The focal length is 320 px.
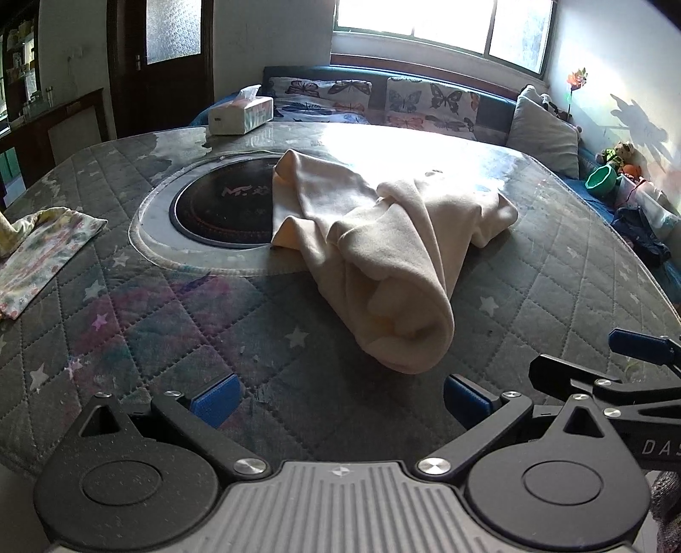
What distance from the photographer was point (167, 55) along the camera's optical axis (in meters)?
1.613

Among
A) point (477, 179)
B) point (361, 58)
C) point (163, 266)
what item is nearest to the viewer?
point (163, 266)

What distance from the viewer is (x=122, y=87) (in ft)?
5.133

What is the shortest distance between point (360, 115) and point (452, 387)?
189.2 cm

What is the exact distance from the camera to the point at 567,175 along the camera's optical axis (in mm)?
1682

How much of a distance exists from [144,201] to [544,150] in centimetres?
232.7

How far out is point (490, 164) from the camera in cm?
53.6

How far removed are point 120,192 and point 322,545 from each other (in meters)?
0.493

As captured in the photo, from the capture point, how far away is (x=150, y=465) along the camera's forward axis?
5.3 cm

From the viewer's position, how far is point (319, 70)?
1571 mm

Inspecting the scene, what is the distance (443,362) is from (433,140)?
558 millimetres

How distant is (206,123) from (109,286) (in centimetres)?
123.6

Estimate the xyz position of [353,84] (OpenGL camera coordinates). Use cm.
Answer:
(6.0, 128.8, -158.3)

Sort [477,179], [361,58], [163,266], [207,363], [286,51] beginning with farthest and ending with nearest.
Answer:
[361,58] → [286,51] → [477,179] → [163,266] → [207,363]

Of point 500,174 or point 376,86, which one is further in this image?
point 376,86

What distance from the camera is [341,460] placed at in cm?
15.5

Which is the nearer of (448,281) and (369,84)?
(448,281)

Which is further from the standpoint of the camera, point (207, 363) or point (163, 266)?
point (163, 266)

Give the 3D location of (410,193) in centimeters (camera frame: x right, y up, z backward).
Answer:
(4.8, 7.6, -21.5)

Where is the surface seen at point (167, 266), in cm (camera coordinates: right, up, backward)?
(-15.9, 2.8, -25.1)

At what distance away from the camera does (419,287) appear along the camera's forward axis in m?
0.160

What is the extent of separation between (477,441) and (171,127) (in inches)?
104.77

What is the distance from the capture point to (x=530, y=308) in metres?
0.249
